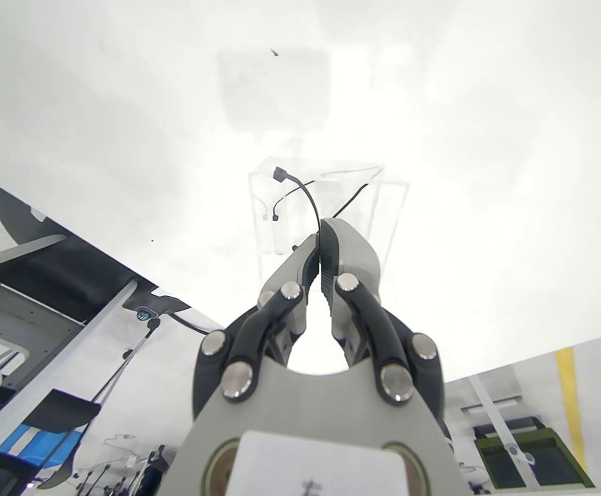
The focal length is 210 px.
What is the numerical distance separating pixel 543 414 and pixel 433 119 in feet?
9.66

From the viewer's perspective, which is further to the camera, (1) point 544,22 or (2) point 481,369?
(2) point 481,369

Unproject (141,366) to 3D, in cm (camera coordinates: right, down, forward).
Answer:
(-128.5, 97.7, 151.9)

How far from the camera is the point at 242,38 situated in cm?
11.9

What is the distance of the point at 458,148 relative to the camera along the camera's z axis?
148 mm

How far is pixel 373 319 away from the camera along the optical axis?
0.241 ft

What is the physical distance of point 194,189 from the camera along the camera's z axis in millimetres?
166

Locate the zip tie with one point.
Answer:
(309, 196)

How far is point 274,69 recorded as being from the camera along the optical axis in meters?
0.13

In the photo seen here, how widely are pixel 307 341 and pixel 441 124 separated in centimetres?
27.1

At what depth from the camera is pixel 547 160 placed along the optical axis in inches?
5.95

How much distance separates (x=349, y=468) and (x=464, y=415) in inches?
102.30

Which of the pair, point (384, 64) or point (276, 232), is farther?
point (276, 232)

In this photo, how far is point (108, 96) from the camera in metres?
0.13

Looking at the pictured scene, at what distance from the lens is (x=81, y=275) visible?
0.53 meters

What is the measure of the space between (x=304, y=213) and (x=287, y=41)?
109 millimetres

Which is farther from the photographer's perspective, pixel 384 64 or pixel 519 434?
pixel 519 434

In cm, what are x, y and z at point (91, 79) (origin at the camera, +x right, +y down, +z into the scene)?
(-14.1, -9.4, 12.9)
